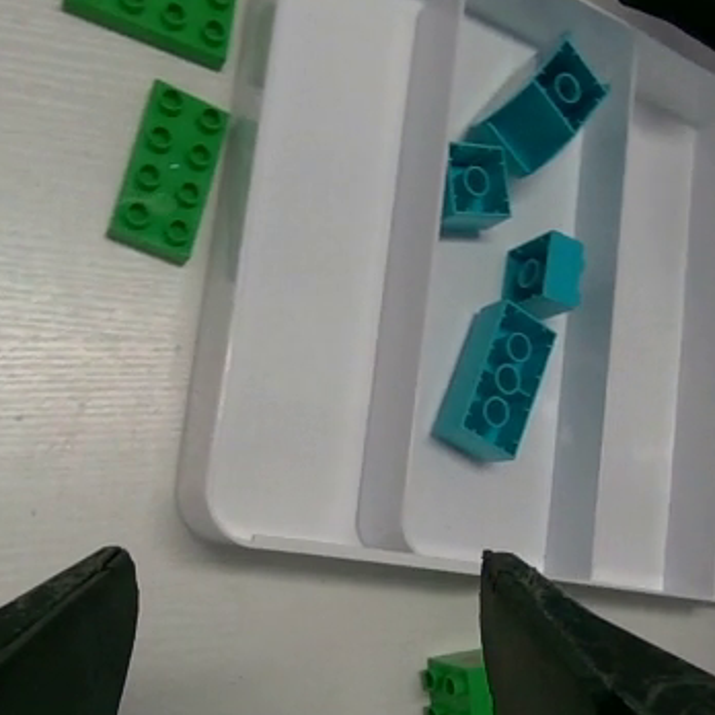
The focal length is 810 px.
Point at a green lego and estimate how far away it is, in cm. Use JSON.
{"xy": [181, 130], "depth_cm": 31.0}
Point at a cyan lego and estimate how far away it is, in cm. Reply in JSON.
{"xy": [498, 377], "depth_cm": 34.9}
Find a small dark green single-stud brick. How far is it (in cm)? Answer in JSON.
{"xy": [461, 711], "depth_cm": 33.3}
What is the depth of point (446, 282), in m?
0.36
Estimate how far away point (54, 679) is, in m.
0.11
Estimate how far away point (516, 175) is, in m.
0.36
